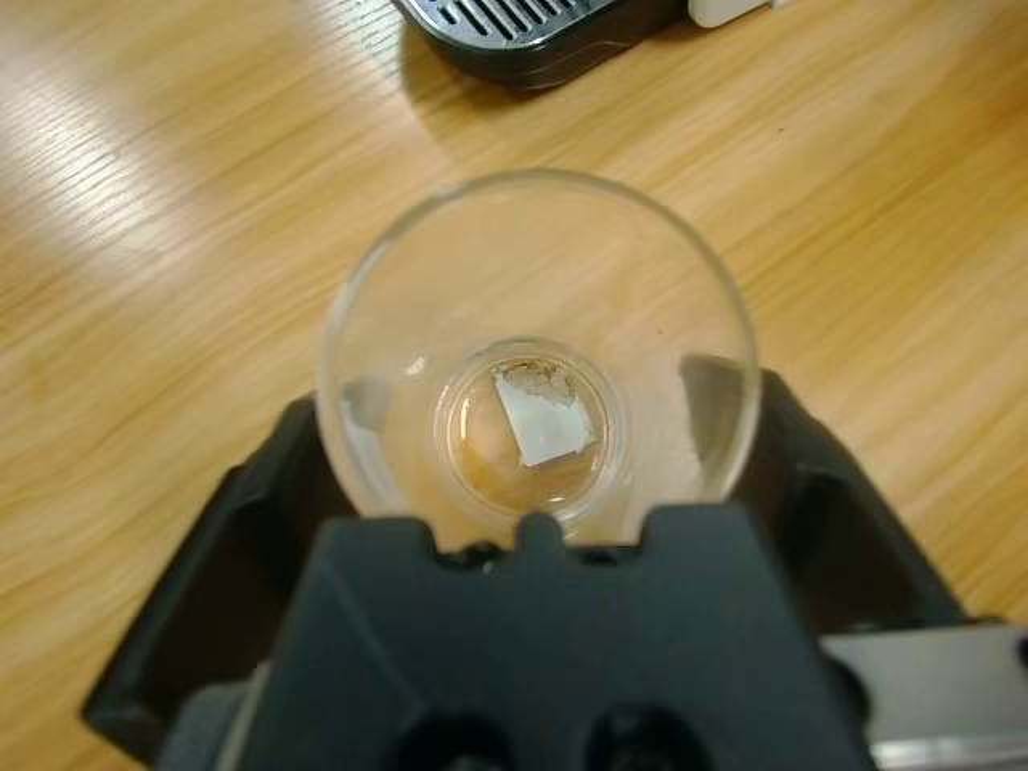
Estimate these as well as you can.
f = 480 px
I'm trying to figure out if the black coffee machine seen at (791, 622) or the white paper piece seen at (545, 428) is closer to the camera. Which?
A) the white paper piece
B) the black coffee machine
B)
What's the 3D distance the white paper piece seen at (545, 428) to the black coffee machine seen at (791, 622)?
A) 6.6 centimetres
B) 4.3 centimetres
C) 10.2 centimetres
C)
